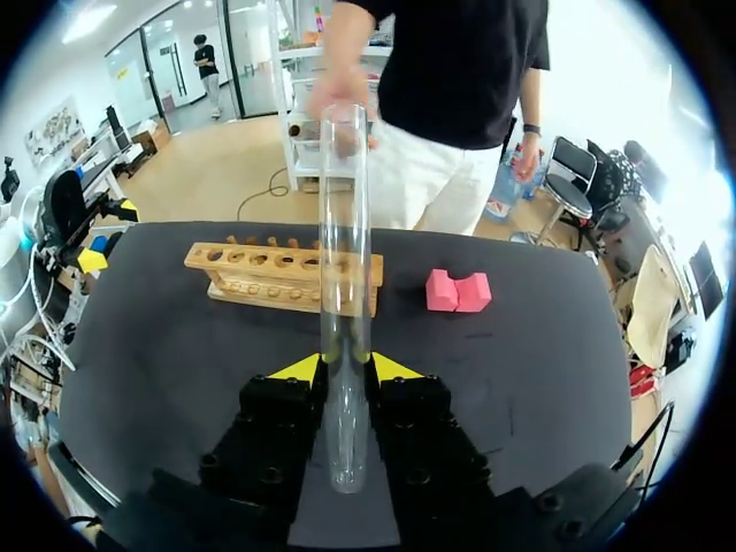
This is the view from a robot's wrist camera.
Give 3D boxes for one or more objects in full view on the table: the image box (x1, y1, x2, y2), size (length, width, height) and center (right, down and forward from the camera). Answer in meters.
1. pink block: [425, 269, 458, 312], [0.041, 0.037, 0.039], [0.097, 0.024, 0.314] m
2. pink block: [454, 273, 492, 313], [0.042, 0.040, 0.041], [0.141, 0.027, 0.315] m

